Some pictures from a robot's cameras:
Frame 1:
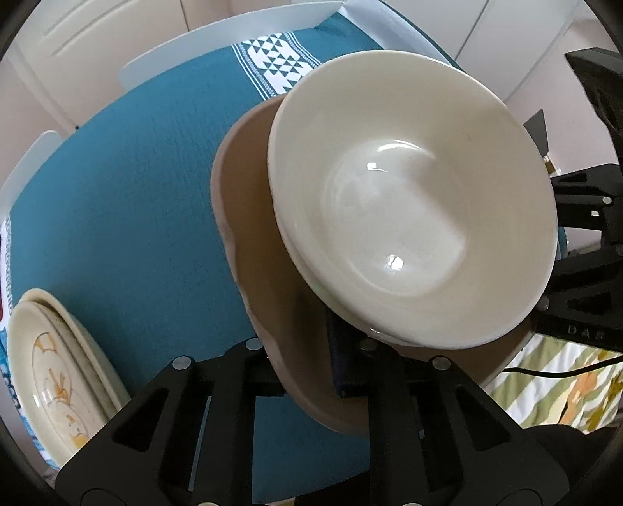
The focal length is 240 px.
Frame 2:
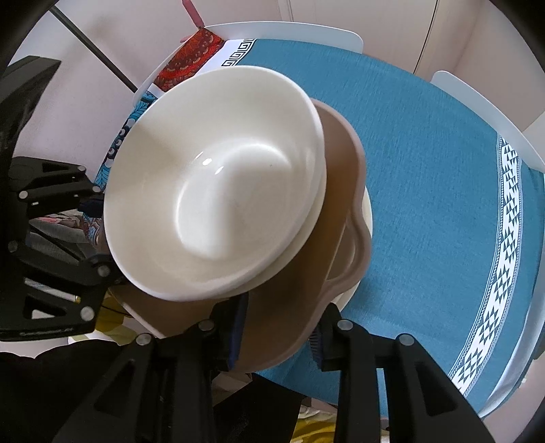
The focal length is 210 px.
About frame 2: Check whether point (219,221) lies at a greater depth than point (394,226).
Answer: nope
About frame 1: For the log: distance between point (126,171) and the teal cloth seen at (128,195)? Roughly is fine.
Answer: Around 2 cm, point to point.
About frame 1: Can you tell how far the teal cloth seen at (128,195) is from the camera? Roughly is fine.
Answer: 13 cm from the camera.
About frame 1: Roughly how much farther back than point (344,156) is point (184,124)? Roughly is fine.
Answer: 2 cm, approximately.
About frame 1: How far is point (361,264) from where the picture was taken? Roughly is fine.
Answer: Around 11 cm.
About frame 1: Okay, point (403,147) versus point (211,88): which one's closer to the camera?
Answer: Closer: point (403,147)
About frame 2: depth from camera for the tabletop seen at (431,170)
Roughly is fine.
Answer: Somewhere near 17 cm.
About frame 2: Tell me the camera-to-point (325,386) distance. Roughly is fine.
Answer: 16 cm or so.
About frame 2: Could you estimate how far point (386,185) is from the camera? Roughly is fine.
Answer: Maybe 18 cm.
